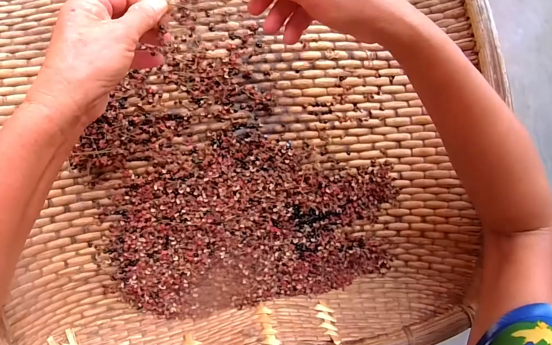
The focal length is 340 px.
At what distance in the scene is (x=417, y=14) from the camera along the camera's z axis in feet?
0.635

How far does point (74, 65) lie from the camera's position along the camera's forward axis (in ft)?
0.504

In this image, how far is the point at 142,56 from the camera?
231 mm

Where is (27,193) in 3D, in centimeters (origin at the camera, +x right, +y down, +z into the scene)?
(-14.3, 1.3, 15.5)

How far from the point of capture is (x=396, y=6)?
190mm

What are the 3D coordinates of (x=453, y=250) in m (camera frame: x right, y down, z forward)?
(0.212, 0.086, 0.343)

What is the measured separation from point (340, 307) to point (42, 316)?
0.327 meters

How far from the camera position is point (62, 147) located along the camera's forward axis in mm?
171

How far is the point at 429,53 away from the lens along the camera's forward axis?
0.634ft

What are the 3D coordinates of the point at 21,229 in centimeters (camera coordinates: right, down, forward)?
(-15.6, 3.7, 16.3)

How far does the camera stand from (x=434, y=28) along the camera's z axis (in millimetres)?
194

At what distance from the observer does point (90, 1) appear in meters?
0.166

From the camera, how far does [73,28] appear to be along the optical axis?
0.155 meters
